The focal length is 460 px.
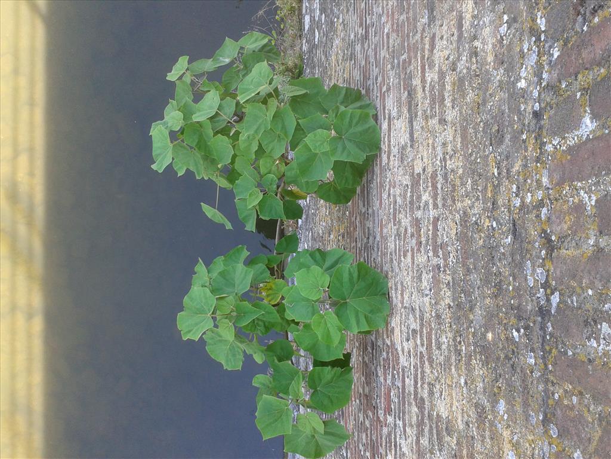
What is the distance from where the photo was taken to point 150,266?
4.03 meters

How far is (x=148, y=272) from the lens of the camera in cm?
402

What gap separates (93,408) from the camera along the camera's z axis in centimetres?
396

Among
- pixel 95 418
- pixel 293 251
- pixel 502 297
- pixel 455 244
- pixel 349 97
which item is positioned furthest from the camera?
pixel 95 418

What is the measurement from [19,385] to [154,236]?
1.71 meters

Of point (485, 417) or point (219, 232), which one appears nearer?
point (485, 417)

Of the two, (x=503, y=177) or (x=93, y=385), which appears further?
(x=93, y=385)

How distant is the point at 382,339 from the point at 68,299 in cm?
310

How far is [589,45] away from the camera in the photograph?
3.07ft

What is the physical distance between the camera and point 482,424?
1.25 metres

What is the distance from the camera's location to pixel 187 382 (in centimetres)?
398

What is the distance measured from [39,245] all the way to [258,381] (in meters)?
2.81

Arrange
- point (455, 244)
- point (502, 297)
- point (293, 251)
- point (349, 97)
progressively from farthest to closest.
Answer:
point (293, 251) → point (349, 97) → point (455, 244) → point (502, 297)

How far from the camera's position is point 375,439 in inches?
81.6

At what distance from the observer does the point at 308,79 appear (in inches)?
86.7

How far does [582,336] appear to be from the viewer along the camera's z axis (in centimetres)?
94

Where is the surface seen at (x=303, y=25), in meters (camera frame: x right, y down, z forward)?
(-0.02, -1.71, 3.89)

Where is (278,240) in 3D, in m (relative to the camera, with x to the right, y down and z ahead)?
(-0.22, 0.09, 3.71)

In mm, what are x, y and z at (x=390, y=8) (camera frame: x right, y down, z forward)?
(367, -954, 1996)

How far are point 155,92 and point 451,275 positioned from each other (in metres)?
3.43

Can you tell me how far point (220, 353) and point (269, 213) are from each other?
758 mm

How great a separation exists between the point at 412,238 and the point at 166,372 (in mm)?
3005

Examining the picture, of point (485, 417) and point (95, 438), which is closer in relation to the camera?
point (485, 417)
